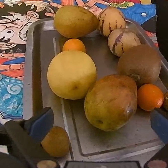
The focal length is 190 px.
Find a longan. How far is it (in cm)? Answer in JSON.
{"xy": [55, 141], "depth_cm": 14.8}
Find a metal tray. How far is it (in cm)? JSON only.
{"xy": [39, 66], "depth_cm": 24.7}
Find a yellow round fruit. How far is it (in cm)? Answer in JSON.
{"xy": [71, 75], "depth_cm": 18.8}
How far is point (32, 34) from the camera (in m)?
0.28
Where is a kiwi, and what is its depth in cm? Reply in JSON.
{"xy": [140, 63], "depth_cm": 20.6}
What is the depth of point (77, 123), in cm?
19.4
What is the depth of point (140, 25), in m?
0.35
